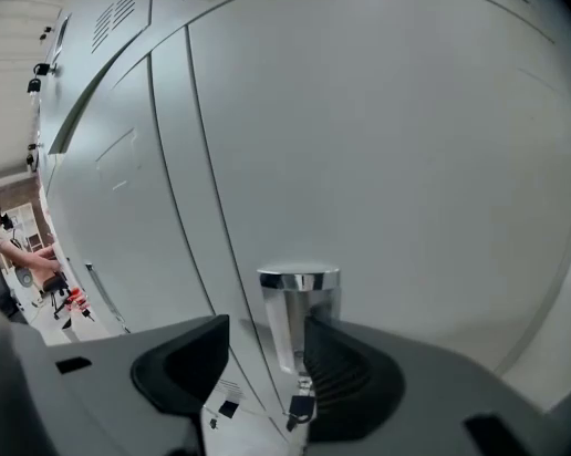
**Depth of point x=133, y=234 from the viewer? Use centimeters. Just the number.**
10.2

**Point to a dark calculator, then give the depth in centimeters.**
no dark calculator in view

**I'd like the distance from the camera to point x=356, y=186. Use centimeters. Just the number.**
6.8

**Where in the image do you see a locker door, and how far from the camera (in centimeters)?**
x=382, y=158, 6.3 cm

